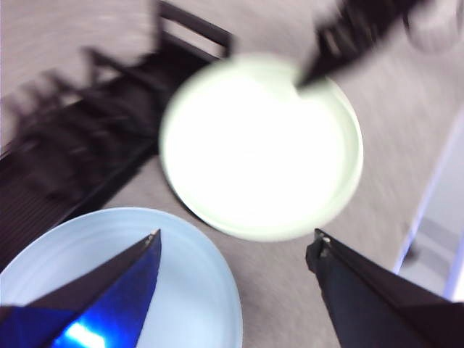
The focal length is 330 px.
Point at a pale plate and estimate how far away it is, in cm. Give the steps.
Pixel: (262, 157)
Opposite edges: (167, 107), (354, 191)
Size in the image = √((354 − 167)² + (191 − 107)²) = 205 px
Actual size ≈ 21.6 cm
Distance = focal length × actual size / size in the image = 330 × 21.6 / 205 = 34.8 cm
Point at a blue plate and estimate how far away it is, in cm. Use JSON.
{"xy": [196, 309], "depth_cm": 27.6}
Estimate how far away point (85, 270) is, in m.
0.296
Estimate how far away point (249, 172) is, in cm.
35.4
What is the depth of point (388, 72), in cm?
45.7
